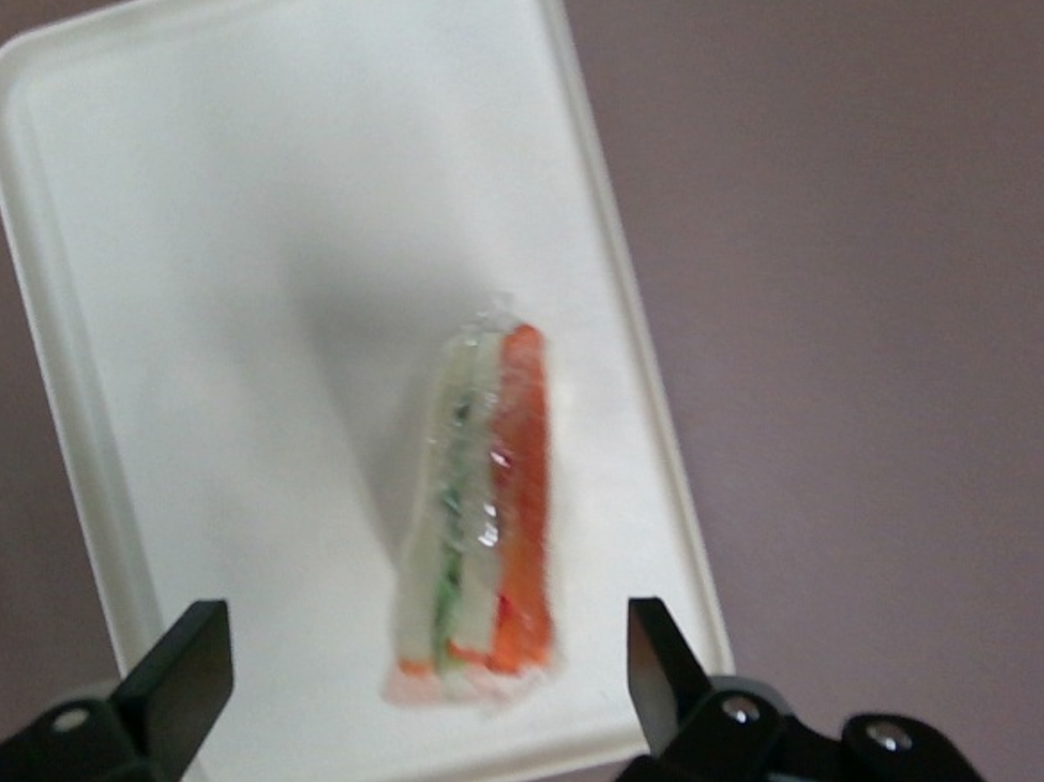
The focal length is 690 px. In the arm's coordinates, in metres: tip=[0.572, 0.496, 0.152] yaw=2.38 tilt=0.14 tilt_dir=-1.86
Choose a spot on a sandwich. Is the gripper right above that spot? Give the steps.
Sandwich: at (475, 512)
Spot straight below the gripper: (467, 522)
Error right in the picture ~ 0.003 m
Error up in the picture ~ 0.003 m
Picture right, in the arm's axes = (cos(yaw), sin(yaw)) = (cos(2.38), sin(2.38)) = (-0.724, 0.690)
Picture up, in the arm's axes = (-sin(yaw), cos(yaw)) = (-0.690, -0.724)
Move = error right * picture right + error up * picture up = 0.003 * (-0.724, 0.690) + 0.003 * (-0.690, -0.724) = (-0.004, 0.000) m
Target = tip + move = (0.572, 0.496) + (-0.004, 0.000) = (0.568, 0.496) m
Distance to move = sqrt((-0.004)**2 + 0.000**2) = 0.004 m
Lined up (within 0.02 m)? 0.004 < 0.02, so yes
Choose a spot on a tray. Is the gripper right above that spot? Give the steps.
Tray: at (222, 208)
Spot straight below the gripper: (467, 522)
Error right in the picture ~ -0.117 m
Error up in the picture ~ 0.129 m
Picture right, in the arm's axes = (cos(yaw), sin(yaw)) = (cos(2.38), sin(2.38)) = (-0.724, 0.690)
Picture up, in the arm's axes = (-sin(yaw), cos(yaw)) = (-0.690, -0.724)
Move = error right * picture right + error up * picture up = -0.117 * (-0.724, 0.690) + 0.129 * (-0.690, -0.724) = (-0.004, -0.174) m
Target = tip + move = (0.572, 0.496) + (-0.004, -0.174) = (0.568, 0.322) m
Distance to move = sqrt((-0.004)**2 + (-0.174)**2) = 0.174 m
Lined up (within 0.02 m)? 0.174 >= 0.02, so no
